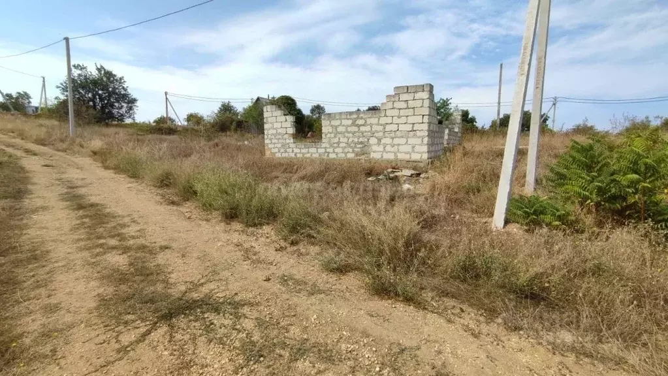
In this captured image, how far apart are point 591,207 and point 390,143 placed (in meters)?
5.09

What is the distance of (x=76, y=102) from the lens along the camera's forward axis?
26125 millimetres

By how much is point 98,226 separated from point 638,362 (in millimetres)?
5783

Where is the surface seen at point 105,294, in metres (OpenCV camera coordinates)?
(-1.96, 0.91, 2.59)

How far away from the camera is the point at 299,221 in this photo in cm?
414

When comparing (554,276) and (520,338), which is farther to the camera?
(554,276)

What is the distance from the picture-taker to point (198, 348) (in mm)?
1968

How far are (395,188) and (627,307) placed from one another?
417 cm

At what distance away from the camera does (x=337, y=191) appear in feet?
18.4

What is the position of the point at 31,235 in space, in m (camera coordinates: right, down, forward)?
(-3.93, 0.62, 3.93)

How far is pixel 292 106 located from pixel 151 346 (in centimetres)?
2317

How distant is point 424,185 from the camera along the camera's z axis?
21.8 feet

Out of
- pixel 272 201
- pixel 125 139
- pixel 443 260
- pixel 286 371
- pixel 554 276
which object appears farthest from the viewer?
pixel 125 139

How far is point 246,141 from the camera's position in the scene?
1578 cm

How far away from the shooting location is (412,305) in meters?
2.48

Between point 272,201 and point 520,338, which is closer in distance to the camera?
point 520,338

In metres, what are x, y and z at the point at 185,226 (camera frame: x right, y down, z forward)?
(-2.22, 0.58, 4.52)

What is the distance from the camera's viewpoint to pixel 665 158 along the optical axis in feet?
10.7

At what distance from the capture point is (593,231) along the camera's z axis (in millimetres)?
3414

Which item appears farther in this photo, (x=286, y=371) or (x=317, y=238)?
(x=317, y=238)

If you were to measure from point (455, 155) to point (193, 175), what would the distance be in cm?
668

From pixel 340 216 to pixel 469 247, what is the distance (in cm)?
151

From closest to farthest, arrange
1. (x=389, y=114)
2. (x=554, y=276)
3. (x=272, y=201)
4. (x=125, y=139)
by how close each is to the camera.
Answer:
1. (x=554, y=276)
2. (x=272, y=201)
3. (x=389, y=114)
4. (x=125, y=139)
